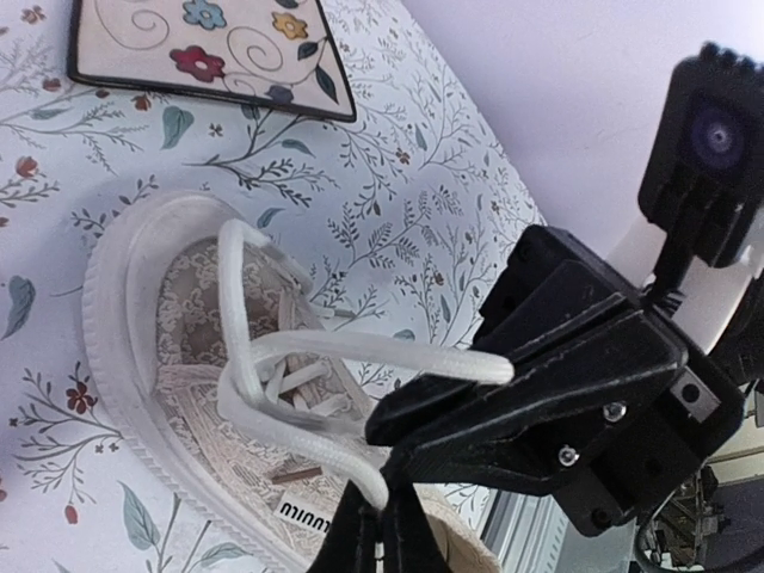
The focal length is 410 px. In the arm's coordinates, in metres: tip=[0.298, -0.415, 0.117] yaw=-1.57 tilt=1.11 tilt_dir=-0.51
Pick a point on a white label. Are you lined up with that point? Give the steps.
White label: at (293, 510)
Spot straight below the gripper: (273, 477)
Offset right in the image: about 0.008 m
Offset up in the image: about -0.012 m
Image right, in the arm's axes = (cos(yaw), sin(yaw)) = (cos(-1.57), sin(-1.57)) = (0.001, -1.000)
Image up, in the arm's axes = (-sin(yaw), cos(yaw)) = (1.000, 0.001)
Move = offset right * image right + offset up * image up = 0.008 * (0.001, -1.000) + (-0.012) * (1.000, 0.001) = (-0.012, -0.008) m
Target = tip + move = (0.298, -0.415) + (-0.012, -0.008) = (0.286, -0.423) m
Length of the move = sqrt((-0.012)^2 + (-0.008)^2) = 0.014 m
Lined up (within 0.02 m)? 0.014 < 0.02, so yes
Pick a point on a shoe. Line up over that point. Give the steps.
Shoe: at (236, 448)
Spot straight below the gripper: (273, 477)
Offset right in the image: about -0.011 m
Offset up in the image: about 0.010 m
Image right, in the arm's axes = (cos(yaw), sin(yaw)) = (cos(-1.57), sin(-1.57)) = (0.001, -1.000)
Image up, in the arm's axes = (-sin(yaw), cos(yaw)) = (1.000, 0.001)
Move = offset right * image right + offset up * image up = -0.011 * (0.001, -1.000) + 0.010 * (1.000, 0.001) = (0.010, 0.011) m
Target = tip + move = (0.298, -0.415) + (0.010, 0.011) = (0.308, -0.404) m
Length of the move = sqrt(0.010^2 + 0.011^2) = 0.015 m
Lined up to begin with (within 0.02 m)? 0.015 < 0.02, so yes
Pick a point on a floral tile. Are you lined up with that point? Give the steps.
Floral tile: at (266, 53)
Spot straight below the gripper: (273, 477)
Offset right in the image: about -0.023 m
Offset up in the image: about 0.269 m
Image right, in the arm's axes = (cos(yaw), sin(yaw)) = (cos(-1.57), sin(-1.57)) = (0.001, -1.000)
Image up, in the arm's axes = (-sin(yaw), cos(yaw)) = (1.000, 0.001)
Move = offset right * image right + offset up * image up = -0.023 * (0.001, -1.000) + 0.269 * (1.000, 0.001) = (0.269, 0.023) m
Target = tip + move = (0.298, -0.415) + (0.269, 0.023) = (0.567, -0.392) m
Length of the move = sqrt(0.269^2 + 0.023^2) = 0.270 m
Lined up (within 0.02 m)? 0.270 >= 0.02, so no
